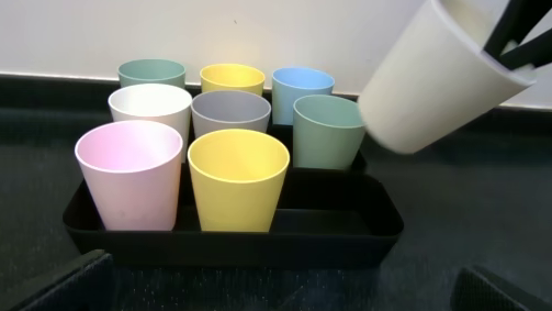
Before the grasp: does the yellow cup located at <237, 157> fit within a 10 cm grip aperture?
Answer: Yep.
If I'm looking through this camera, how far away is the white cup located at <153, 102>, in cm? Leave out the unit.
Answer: 35.2
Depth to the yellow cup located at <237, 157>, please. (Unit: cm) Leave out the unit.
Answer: 29.5
